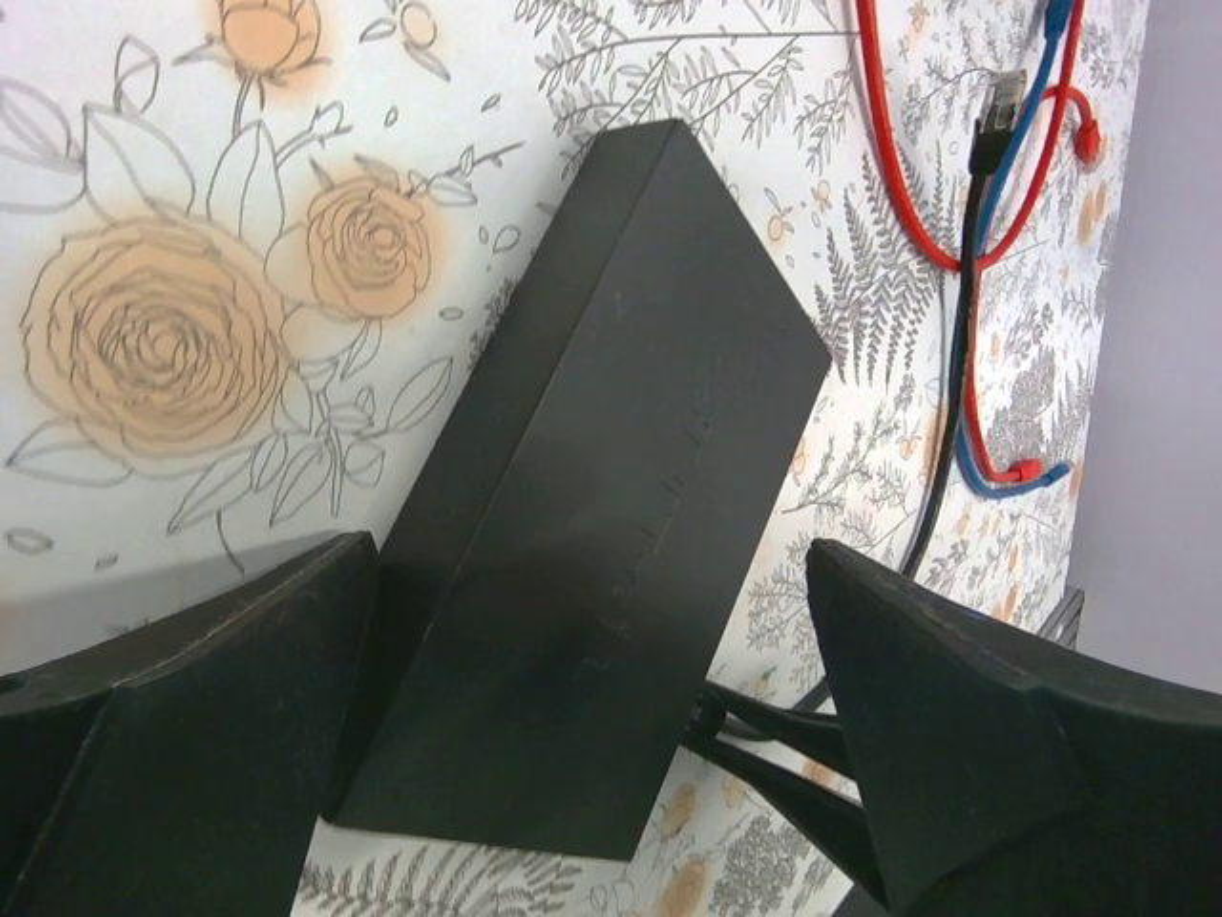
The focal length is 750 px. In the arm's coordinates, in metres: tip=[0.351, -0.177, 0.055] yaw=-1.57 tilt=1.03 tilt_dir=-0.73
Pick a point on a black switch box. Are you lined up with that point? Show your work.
Black switch box: pixel (569, 549)
Going straight down, the gripper lands at: (556, 546)
Error right in the picture ≈ 0.004 m
Error up in the picture ≈ -0.002 m
Picture right, in the arm's axes = (cos(yaw), sin(yaw)) = (cos(-1.57), sin(-1.57)) = (0.001, -1.000)
Picture up, in the arm's axes = (-sin(yaw), cos(yaw)) = (1.000, 0.001)
Move = error right × picture right + error up × picture up = 0.004 × (0.001, -1.000) + (-0.002) × (1.000, 0.001) = (-0.002, -0.004) m
Target = tip + move = (0.351, -0.177) + (-0.002, -0.004) = (0.349, -0.181) m
Length of the move = √((-0.002)² + (-0.004)²) = 0.004 m
Lined up (within 0.02 m)? 0.004 < 0.02, so yes
